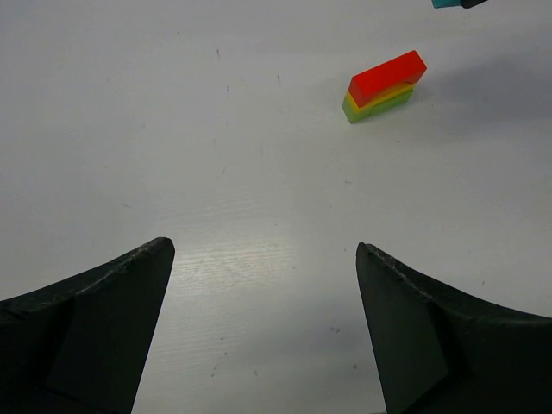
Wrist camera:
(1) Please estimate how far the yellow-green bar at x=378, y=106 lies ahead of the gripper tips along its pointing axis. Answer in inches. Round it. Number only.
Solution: 10
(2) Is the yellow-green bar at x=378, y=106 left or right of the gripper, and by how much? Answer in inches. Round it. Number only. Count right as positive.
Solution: +5
